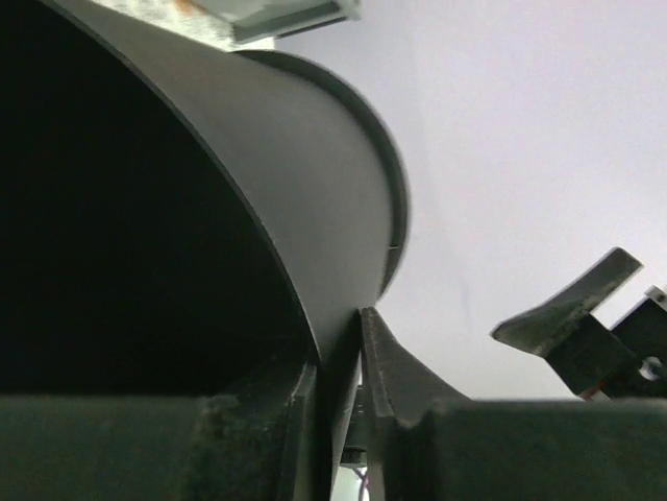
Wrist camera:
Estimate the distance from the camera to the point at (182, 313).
By my estimate, the point at (182, 313) is 21.5cm from the camera.

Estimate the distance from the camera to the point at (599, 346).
By my estimate, the point at (599, 346) is 31.8cm from the camera.

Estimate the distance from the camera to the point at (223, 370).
By my estimate, the point at (223, 370) is 20.8cm from the camera.

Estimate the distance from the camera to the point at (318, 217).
By my estimate, the point at (318, 217) is 11.5cm from the camera.

